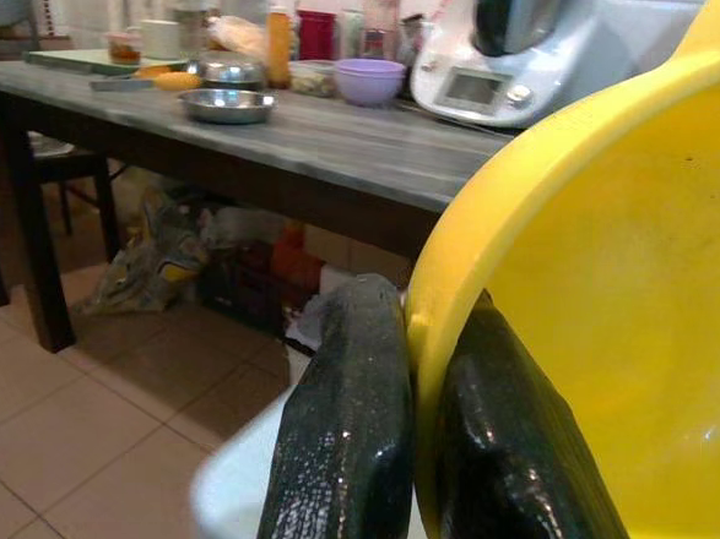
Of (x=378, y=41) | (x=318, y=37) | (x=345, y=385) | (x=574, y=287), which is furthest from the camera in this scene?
(x=318, y=37)

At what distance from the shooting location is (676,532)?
0.456ft

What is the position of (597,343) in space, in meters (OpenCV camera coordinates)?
(0.064, 0.020, 0.134)

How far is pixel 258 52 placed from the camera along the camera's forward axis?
109.9cm

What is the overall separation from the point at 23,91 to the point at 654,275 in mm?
1066

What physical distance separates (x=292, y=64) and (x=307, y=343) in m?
0.600

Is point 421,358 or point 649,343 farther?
point 649,343

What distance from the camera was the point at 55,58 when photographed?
3.528 ft

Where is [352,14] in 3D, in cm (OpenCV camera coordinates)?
(-1.8, -63.6, 122.5)

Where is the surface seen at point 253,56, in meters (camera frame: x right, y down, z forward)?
(-0.231, -0.461, 1.068)

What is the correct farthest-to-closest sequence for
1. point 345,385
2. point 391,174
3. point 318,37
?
point 318,37 → point 391,174 → point 345,385

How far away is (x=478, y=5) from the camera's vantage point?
2.826ft

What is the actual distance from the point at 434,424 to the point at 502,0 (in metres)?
0.938

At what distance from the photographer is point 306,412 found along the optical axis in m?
0.062

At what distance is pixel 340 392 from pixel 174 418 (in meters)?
1.242

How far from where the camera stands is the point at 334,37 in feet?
4.211

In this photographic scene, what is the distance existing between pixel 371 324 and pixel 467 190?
2.9cm

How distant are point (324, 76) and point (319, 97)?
43 mm

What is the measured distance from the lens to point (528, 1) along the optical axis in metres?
0.845

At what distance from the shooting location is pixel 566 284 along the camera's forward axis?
0.125m

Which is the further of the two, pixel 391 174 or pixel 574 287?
pixel 391 174

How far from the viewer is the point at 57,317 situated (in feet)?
4.282

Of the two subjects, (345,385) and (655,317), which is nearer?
(345,385)
